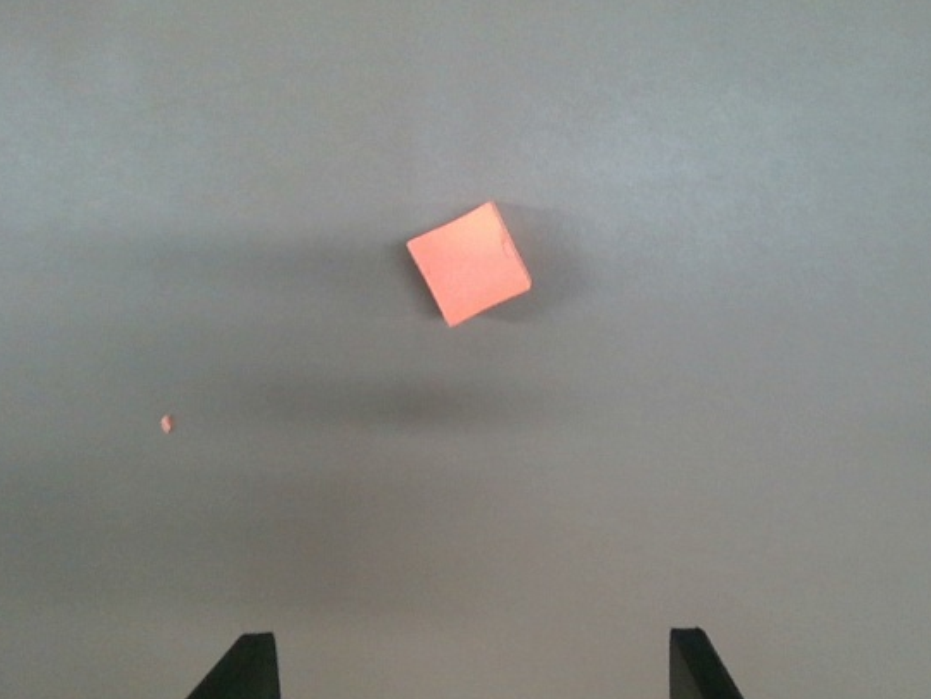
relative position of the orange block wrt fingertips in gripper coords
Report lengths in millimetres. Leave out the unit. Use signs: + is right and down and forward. (-19, -116, 290)
